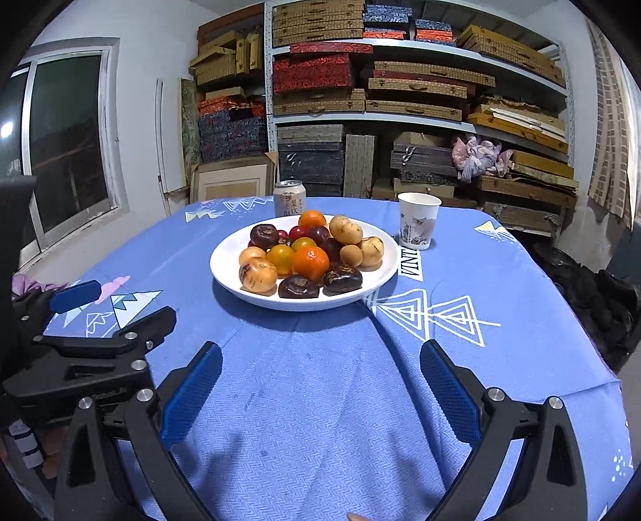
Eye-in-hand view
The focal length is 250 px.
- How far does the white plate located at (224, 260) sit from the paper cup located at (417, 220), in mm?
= 297
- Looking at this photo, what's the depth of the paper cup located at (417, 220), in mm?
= 363
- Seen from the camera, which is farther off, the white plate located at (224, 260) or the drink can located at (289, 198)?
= drink can
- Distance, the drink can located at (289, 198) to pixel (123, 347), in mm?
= 406
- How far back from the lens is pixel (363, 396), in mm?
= 177
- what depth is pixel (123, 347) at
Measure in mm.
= 85
